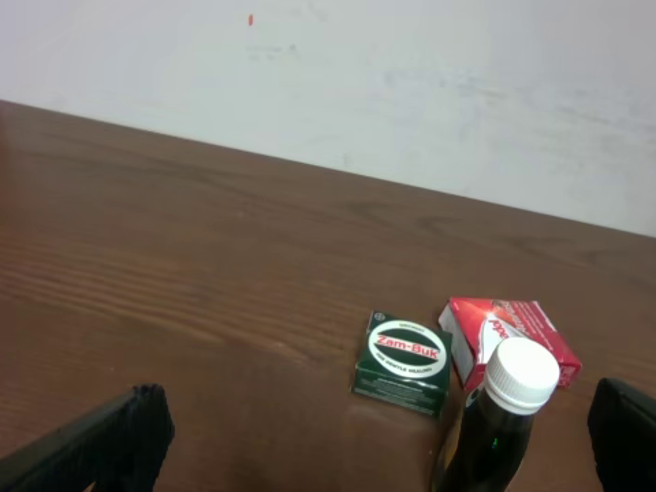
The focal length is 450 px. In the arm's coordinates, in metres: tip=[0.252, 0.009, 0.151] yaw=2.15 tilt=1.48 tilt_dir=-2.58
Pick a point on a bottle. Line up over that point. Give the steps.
Bottle: pixel (483, 450)
Going straight down, the gripper lands: below the picture
Error right in the picture ≈ 0.075 m
Error up in the picture ≈ 0.062 m
Picture right, in the arm's axes = (cos(yaw), sin(yaw)) = (cos(2.15), sin(2.15)) = (-0.547, 0.837)
Picture up, in the arm's axes = (-sin(yaw), cos(yaw)) = (-0.837, -0.547)
Move = error right × picture right + error up × picture up = 0.075 × (-0.547, 0.837) + 0.062 × (-0.837, -0.547) = (-0.093, 0.029) m
Target = tip + move = (0.252, 0.009) + (-0.093, 0.029) = (0.159, 0.038) m
Length of the move = √((-0.093)² + 0.029²) = 0.097 m
Lined up before moving (within 0.02 m)? 0.097 ≥ 0.02, so no
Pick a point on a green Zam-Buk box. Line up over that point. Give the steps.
Green Zam-Buk box: pixel (403, 362)
Going straight down, the gripper lands: below the picture
Error right in the picture ≈ 0.052 m
Error up in the picture ≈ 0.150 m
Picture right, in the arm's axes = (cos(yaw), sin(yaw)) = (cos(2.15), sin(2.15)) = (-0.547, 0.837)
Picture up, in the arm's axes = (-sin(yaw), cos(yaw)) = (-0.837, -0.547)
Move = error right × picture right + error up × picture up = 0.052 × (-0.547, 0.837) + 0.150 × (-0.837, -0.547) = (-0.154, -0.039) m
Target = tip + move = (0.252, 0.009) + (-0.154, -0.039) = (0.098, -0.030) m
Length of the move = √((-0.154)² + (-0.039)²) = 0.159 m
Lined up before moving (within 0.02 m)? 0.159 ≥ 0.02, so no
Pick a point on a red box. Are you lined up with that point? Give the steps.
Red box: pixel (480, 320)
Going straight down, the gripper lands: below the picture
Error right in the picture ≈ 0.112 m
Error up in the picture ≈ 0.195 m
Picture right, in the arm's axes = (cos(yaw), sin(yaw)) = (cos(2.15), sin(2.15)) = (-0.547, 0.837)
Picture up, in the arm's axes = (-sin(yaw), cos(yaw)) = (-0.837, -0.547)
Move = error right × picture right + error up × picture up = 0.112 × (-0.547, 0.837) + 0.195 × (-0.837, -0.547) = (-0.224, -0.013) m
Target = tip + move = (0.252, 0.009) + (-0.224, -0.013) = (0.028, -0.004) m
Length of the move = √((-0.224)² + (-0.013)²) = 0.224 m
Lined up (within 0.02 m)? 0.224 ≥ 0.02, so no
